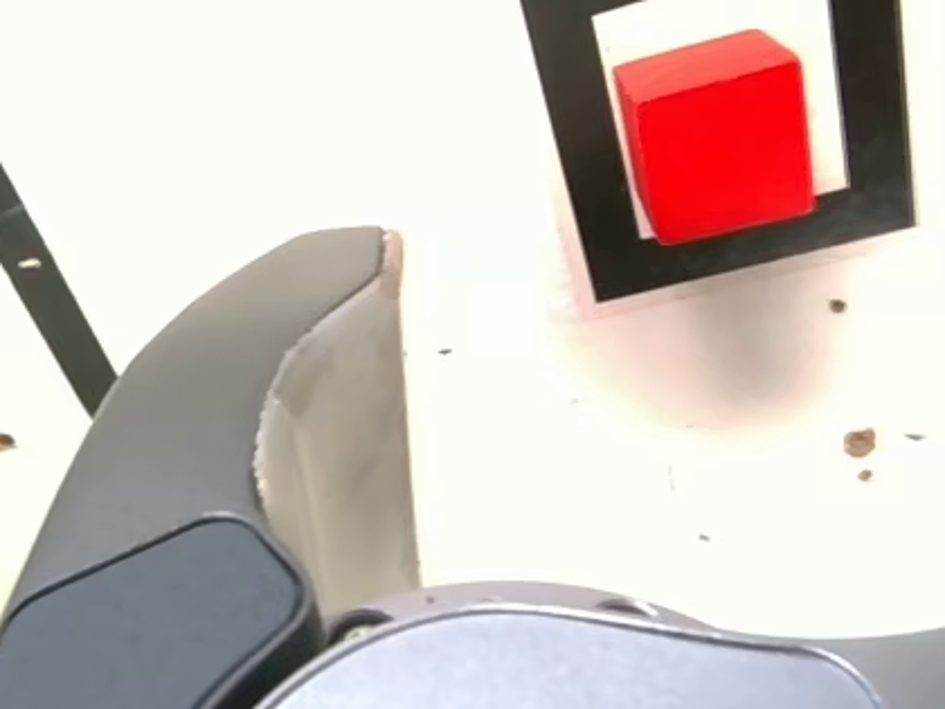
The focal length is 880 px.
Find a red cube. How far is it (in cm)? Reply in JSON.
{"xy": [716, 115], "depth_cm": 21.6}
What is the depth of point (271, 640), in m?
0.06
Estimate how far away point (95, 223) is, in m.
0.29
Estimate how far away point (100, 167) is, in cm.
28.1
